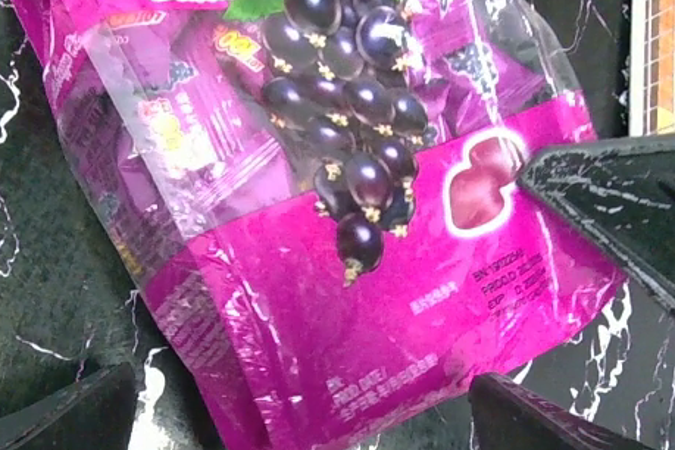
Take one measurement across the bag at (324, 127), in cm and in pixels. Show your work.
Real size ≈ 13.7 cm
Endpoints: (110, 234), (541, 21)
Size in pixels = √((541 - 110)² + (234 - 21)²) = 481 px
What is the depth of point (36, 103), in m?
0.166
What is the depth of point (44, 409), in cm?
10.8
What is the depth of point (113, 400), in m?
0.130
